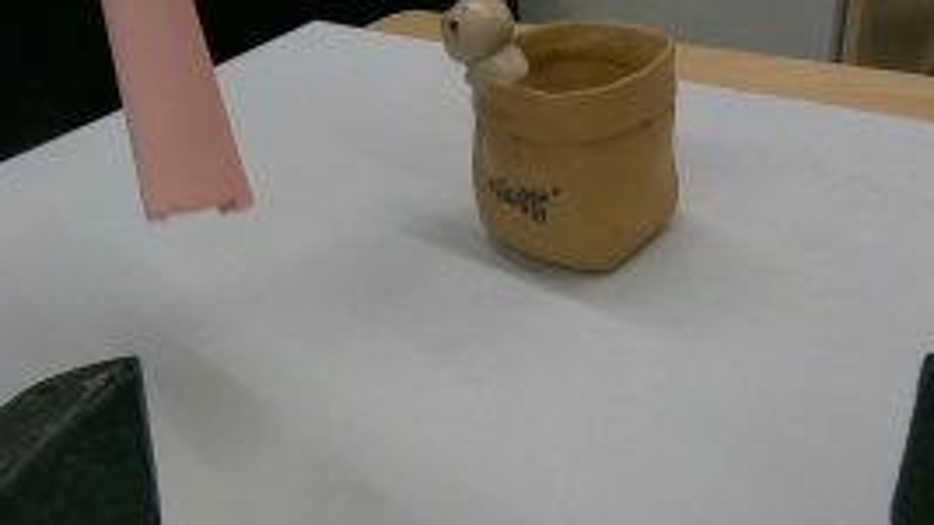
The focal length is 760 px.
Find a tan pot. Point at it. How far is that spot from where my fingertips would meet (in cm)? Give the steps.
Where the fingertips would meet: at (513, 376), depth ≈ 11.2 cm
Tan pot: at (571, 145), depth ≈ 27.0 cm
Forward = object depth − fingertip depth = 27.0 − 11.2 = 15.8 cm
Right of the fingertips ≈ 3.3 cm
Down from the fingertips ≈ -7.3 cm
Distance = √(forward² + right² + down²) = √(15.8² + 3.3² + (-7.3)²) = 17.7 cm
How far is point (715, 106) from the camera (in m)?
0.400
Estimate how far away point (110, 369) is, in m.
0.083
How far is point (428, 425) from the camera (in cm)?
25.8
